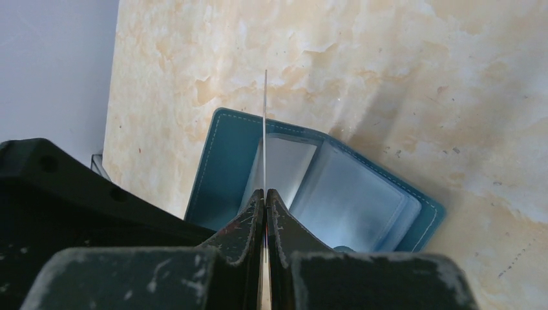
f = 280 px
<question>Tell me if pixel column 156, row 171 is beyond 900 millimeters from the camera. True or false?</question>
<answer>False</answer>
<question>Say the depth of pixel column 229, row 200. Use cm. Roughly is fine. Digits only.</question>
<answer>18</answer>
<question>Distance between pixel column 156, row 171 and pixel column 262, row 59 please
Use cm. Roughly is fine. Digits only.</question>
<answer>24</answer>
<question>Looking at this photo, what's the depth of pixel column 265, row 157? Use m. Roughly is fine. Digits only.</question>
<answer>0.17</answer>
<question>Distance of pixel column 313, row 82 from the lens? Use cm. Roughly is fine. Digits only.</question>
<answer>20</answer>
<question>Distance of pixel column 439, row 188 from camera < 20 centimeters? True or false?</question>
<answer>True</answer>
